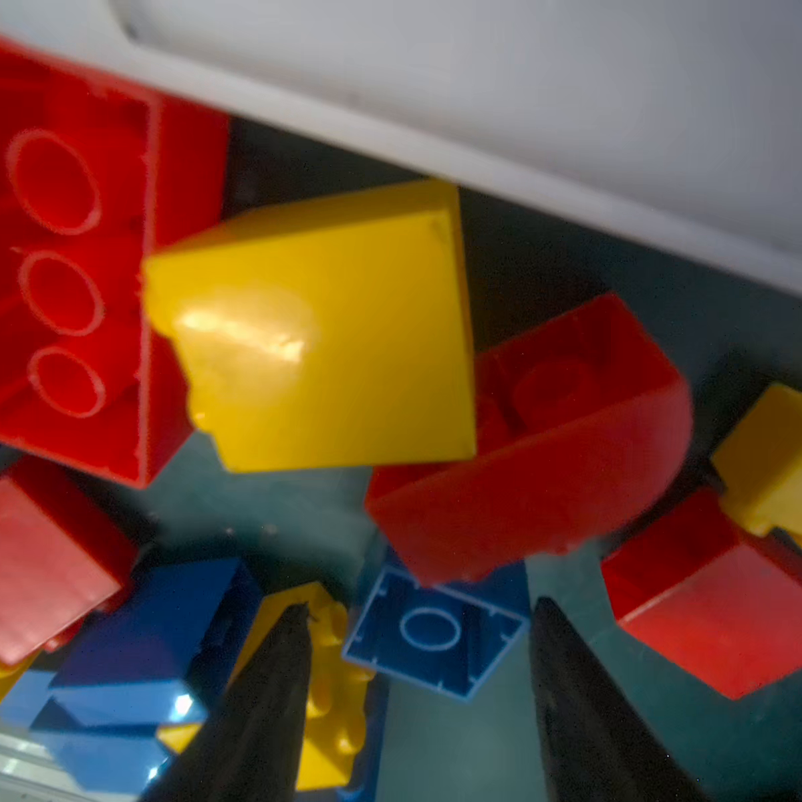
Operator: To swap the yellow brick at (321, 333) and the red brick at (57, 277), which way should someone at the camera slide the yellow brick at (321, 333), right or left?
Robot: left
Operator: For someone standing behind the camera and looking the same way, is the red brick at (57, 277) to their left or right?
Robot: left
